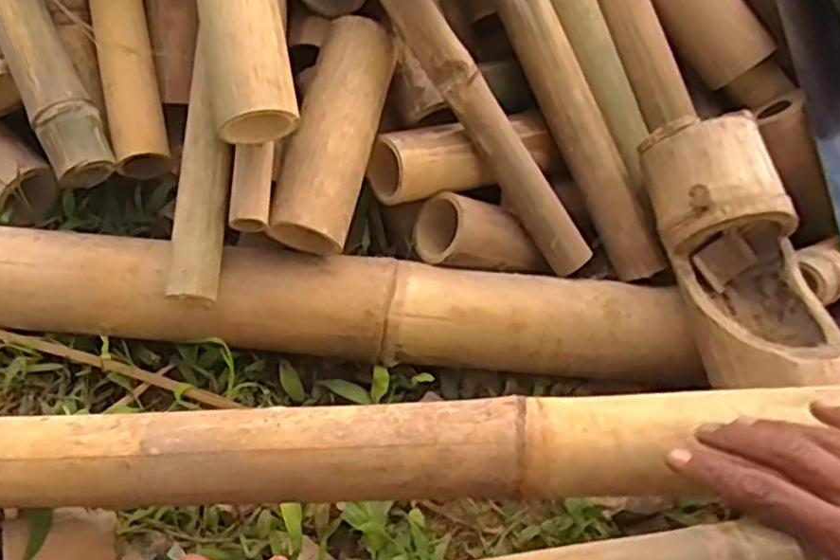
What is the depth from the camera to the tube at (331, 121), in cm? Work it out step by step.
Edges: (366, 18), (301, 251)
Physical span across the line of sight ~ 19.9 cm
Span in the image = sqrt((366 - 301)**2 + (251 - 18)**2) = 242 px
Focal length ~ 710 px
Distance from the camera = focal length * physical span / span in the image = 710 * 19.9 / 242 = 58.4 cm
